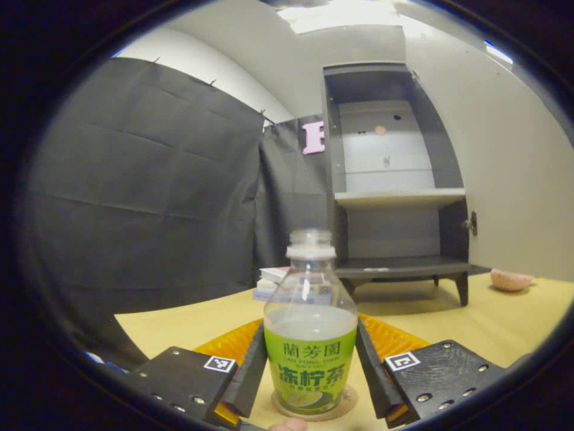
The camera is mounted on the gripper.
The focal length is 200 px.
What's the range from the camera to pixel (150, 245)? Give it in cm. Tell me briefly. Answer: The depth of pixel (150, 245) is 74.6 cm.
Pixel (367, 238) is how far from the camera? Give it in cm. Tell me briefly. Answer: Pixel (367, 238) is at a depth of 70.0 cm.
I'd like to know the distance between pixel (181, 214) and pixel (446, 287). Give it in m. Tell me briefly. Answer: The distance of pixel (181, 214) from pixel (446, 287) is about 1.283 m.
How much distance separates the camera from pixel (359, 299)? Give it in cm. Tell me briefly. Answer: The range from the camera to pixel (359, 299) is 55.7 cm.
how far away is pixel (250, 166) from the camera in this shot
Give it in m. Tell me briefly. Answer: Relative to the camera, pixel (250, 166) sits at a depth of 1.383 m.
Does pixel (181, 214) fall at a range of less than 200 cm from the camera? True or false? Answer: true
